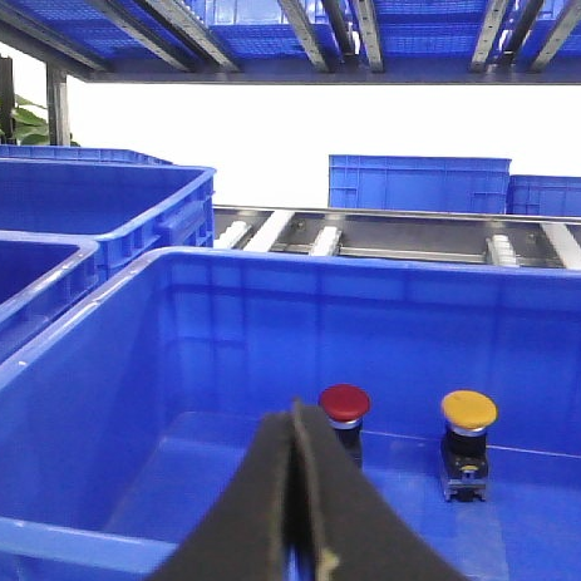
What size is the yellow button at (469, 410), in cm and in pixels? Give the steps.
True size ~ 3.8 cm
Opposite edges: (442, 410), (496, 410)
Size in pixels = 496 - 442 = 54 px
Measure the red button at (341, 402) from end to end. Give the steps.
True size ~ 3.7 cm
Opposite edges: (319, 402), (369, 402)
Size in pixels = 369 - 319 = 50 px
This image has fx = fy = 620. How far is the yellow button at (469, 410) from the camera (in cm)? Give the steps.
Depth = focal length * true size / size in pixels = 620 * 3.8 / 54 = 43.6 cm
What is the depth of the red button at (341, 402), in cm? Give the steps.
Depth = focal length * true size / size in pixels = 620 * 3.7 / 50 = 45.9 cm
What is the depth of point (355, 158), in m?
1.516
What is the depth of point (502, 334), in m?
0.482
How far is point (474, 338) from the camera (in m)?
0.487
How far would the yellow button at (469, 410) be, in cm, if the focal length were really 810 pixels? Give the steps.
Depth = focal length * true size / size in pixels = 810 * 3.8 / 54 = 57.0 cm
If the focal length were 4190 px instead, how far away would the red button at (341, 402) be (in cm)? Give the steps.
Depth = focal length * true size / size in pixels = 4190 * 3.7 / 50 = 310.1 cm
